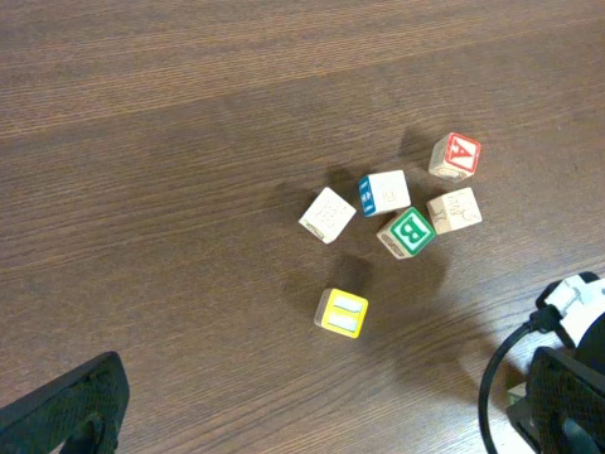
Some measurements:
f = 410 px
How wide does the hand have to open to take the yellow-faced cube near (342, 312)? 35 mm.
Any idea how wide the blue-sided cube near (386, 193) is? 40 mm.
